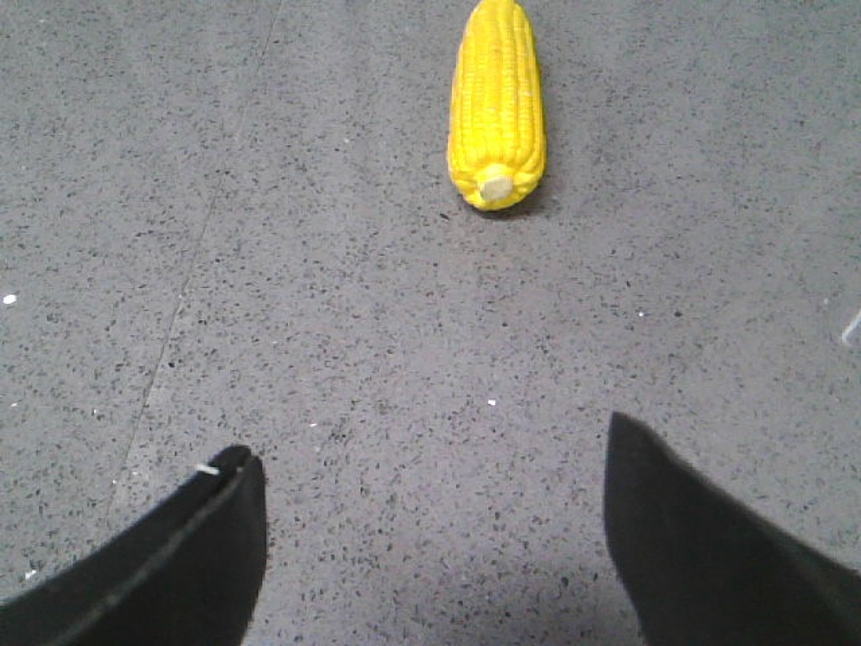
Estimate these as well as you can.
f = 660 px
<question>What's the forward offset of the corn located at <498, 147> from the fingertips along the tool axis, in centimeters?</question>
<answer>About 22.6cm.</answer>
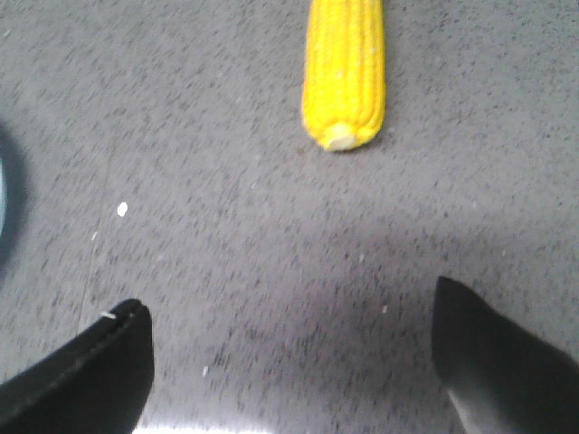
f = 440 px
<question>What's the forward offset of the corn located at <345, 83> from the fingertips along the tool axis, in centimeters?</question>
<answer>About 16.8cm.</answer>
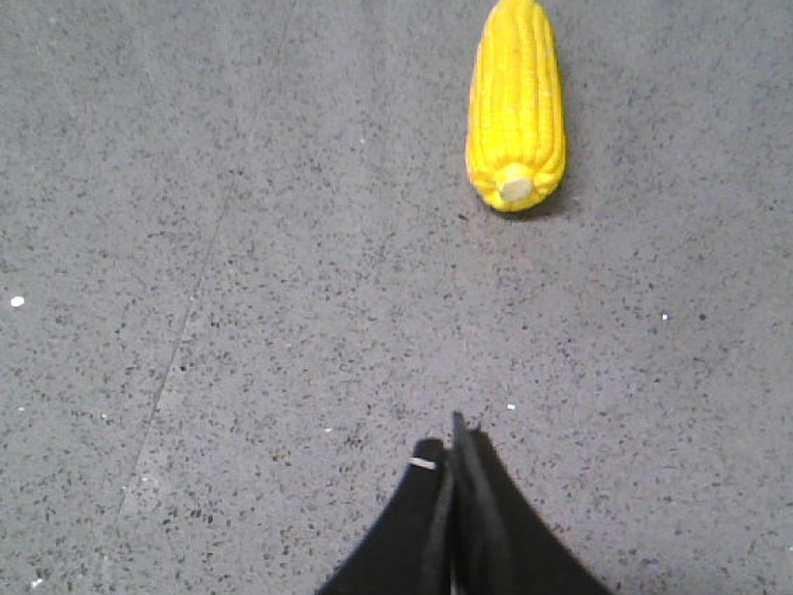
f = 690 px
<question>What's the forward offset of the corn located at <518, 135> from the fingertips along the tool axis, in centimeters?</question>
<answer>About 23.6cm.</answer>
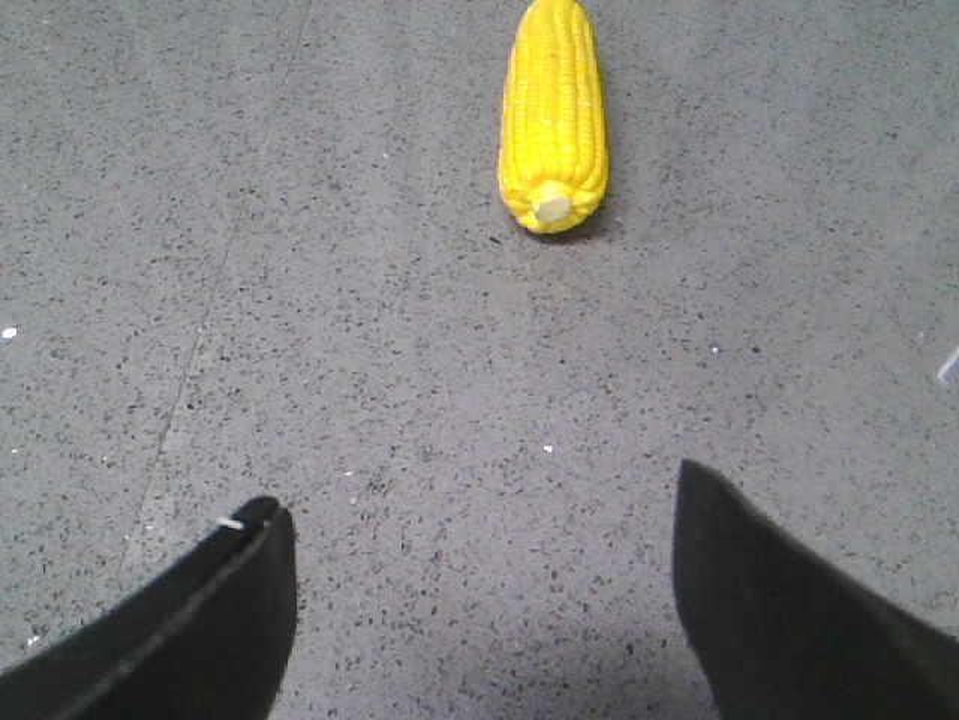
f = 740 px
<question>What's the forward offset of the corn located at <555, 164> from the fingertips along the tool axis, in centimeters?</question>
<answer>About 22.5cm.</answer>
